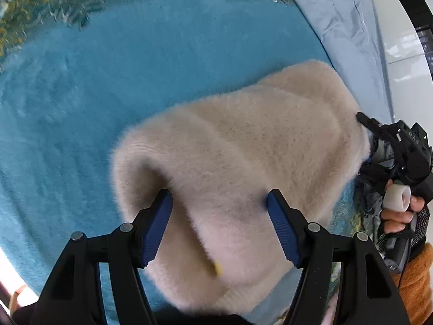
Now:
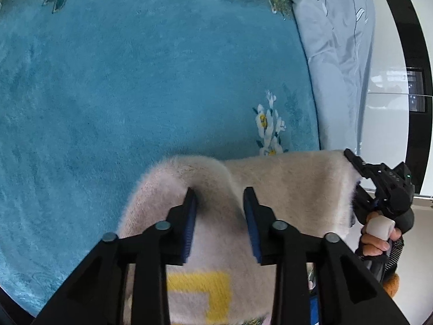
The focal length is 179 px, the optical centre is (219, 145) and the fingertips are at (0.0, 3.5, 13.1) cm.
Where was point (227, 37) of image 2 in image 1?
[241, 29]
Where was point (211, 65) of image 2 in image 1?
[233, 54]
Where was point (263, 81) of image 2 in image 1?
[284, 63]
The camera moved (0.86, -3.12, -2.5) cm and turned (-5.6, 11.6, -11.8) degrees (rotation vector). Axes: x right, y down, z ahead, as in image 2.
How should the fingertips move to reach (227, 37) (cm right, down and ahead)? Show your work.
Match in image 1: (241, 29)
Lens distortion: too large to triangulate
Estimated depth ≈ 25.4 cm
Right of the camera ≈ 1.3 cm
Down from the camera ≈ -17.6 cm
From the fingertips = (right, down, depth) − fingertips = (1.3, -17.6, 25.4) − (0.0, 3.5, 13.1) = (1.3, -21.1, 12.3) cm
Between the fingers? no
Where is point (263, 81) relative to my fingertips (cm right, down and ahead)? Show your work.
Match in image 1: (284, 63)
Lens distortion: too large to triangulate
Estimated depth ≈ 31.8 cm
Right of the camera ≈ 8.3 cm
Down from the camera ≈ -12.2 cm
From the fingertips = (right, down, depth) − fingertips = (8.3, -12.2, 31.8) − (0.0, 3.5, 13.1) = (8.3, -15.7, 18.7) cm
Between the fingers? no
